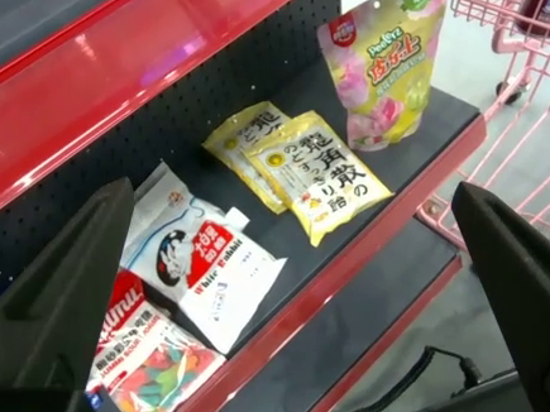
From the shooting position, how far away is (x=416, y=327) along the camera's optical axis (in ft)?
3.13

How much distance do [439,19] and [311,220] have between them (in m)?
0.30

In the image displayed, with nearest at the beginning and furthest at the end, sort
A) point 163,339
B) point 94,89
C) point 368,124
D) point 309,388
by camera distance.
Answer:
point 94,89 < point 163,339 < point 368,124 < point 309,388

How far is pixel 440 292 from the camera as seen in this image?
981mm

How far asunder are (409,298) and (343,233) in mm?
420

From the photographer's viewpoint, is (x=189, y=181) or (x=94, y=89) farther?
(x=189, y=181)

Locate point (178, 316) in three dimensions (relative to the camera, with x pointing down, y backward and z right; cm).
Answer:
(14.0, -51.8, -12.2)

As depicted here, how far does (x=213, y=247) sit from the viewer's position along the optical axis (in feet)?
1.75

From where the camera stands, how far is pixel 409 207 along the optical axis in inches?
23.92

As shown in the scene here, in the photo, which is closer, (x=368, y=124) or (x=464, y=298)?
(x=368, y=124)

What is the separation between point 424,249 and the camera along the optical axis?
0.94 metres

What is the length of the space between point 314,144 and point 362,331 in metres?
0.46

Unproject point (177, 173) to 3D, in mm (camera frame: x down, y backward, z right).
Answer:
(-50, -655, -155)

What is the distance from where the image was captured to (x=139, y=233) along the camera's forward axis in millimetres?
546

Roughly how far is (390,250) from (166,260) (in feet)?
1.92

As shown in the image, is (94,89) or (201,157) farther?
(201,157)

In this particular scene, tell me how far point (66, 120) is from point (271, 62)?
56.1 cm

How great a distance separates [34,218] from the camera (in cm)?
54.6

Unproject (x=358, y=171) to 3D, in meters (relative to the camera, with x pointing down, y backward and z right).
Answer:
(-0.048, -0.586, 0.115)

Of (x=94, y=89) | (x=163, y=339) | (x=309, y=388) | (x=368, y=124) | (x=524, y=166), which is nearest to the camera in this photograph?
(x=94, y=89)

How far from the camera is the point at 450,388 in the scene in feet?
2.87

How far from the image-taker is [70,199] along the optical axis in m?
0.57

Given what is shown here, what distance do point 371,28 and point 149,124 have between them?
0.32 m
